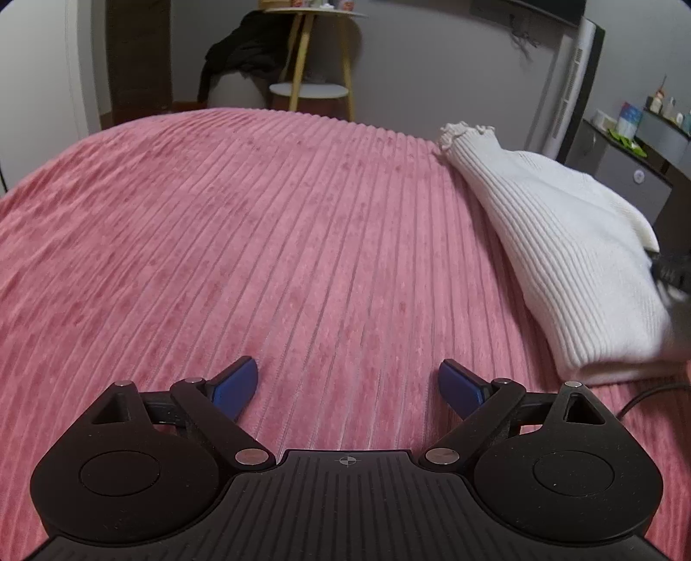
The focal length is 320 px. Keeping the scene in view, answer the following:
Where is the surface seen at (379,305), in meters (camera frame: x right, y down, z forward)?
(0.020, 0.010, 0.179)

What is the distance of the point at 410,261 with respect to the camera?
20.6cm

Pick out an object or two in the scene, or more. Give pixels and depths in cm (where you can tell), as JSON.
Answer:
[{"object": "pink ribbed bedspread", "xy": [259, 242], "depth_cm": 20.4}, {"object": "yellow-legged side table", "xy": [317, 90], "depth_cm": 134.4}, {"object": "white ribbed knit garment", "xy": [562, 259], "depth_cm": 16.3}, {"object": "black cable", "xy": [645, 393]}]

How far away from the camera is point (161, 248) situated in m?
0.196

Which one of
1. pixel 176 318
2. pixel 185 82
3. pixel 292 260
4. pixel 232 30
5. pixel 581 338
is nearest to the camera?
pixel 581 338

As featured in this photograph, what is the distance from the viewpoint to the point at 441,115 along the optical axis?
4.837ft

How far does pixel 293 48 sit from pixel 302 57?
0.280 metres

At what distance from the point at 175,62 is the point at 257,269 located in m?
2.457

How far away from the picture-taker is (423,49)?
126.4 cm

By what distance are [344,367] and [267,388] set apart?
0.038m

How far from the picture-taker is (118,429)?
0.060 metres

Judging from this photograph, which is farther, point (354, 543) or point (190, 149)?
point (190, 149)

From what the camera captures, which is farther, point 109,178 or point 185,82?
point 185,82

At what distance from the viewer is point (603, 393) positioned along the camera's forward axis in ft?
0.477

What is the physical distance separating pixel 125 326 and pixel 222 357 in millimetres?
67

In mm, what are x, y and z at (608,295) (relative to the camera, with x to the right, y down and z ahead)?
(159, 5, 147)

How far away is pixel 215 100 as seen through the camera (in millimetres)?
1389

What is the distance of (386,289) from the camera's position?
188 millimetres
